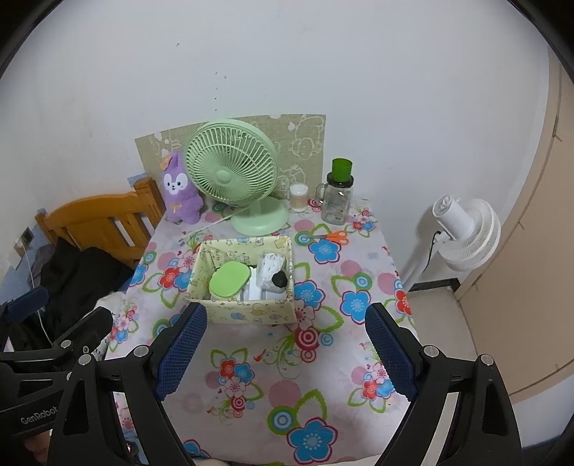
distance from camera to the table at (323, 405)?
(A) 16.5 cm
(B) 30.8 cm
B

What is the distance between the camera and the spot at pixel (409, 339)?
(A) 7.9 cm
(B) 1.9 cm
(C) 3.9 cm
A

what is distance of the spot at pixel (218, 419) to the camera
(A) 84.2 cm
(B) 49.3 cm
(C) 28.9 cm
C

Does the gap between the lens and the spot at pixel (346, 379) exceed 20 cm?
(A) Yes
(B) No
A

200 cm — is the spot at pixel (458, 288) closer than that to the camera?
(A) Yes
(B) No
A

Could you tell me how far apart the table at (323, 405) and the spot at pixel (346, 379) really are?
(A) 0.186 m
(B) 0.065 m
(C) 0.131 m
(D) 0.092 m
B

